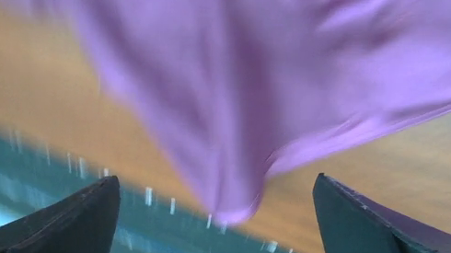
### Does the cloth located at 270,41 appear on the left or right relative to the tool tip? Answer in a sentence.
In the photo, the cloth located at 270,41 is found to the right of the gripper.

### Would the gripper still be short of the cloth located at 270,41 after advancing 20 cm in the direction it points? (Y/N)
N.

